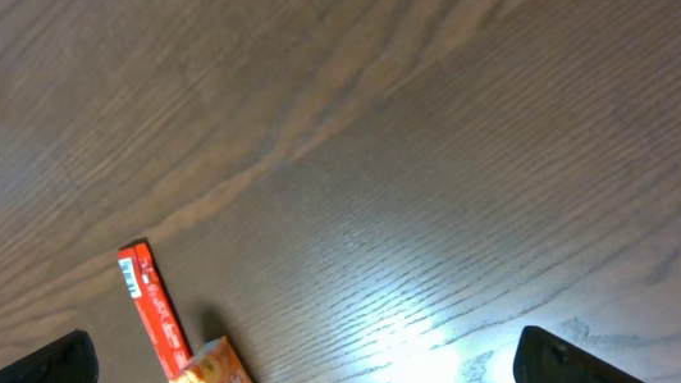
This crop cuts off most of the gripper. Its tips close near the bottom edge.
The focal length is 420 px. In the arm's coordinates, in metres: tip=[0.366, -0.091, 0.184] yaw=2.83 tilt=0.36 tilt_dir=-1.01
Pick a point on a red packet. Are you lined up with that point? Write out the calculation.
Red packet: at (144, 282)
Where the gripper would land: (380, 212)
Gap right in the image ≈ -0.186 m
Gap up in the image ≈ -0.069 m
Image right, in the arm's axes = (cos(yaw), sin(yaw)) = (cos(2.83), sin(2.83)) = (-0.952, 0.307)
Image up, in the arm's axes = (-sin(yaw), cos(yaw)) = (-0.307, -0.952)
Move = gap right · image right + gap up · image up = -0.186 · (-0.952, 0.307) + (-0.069) · (-0.307, -0.952) = (0.198, 0.009) m
Goal = tip + move = (0.366, -0.091) + (0.198, 0.009) = (0.564, -0.082) m
Distance to move = √(0.198² + 0.009²) = 0.198 m
Lined up (within 0.02 m)? 0.198 ≥ 0.02, so no
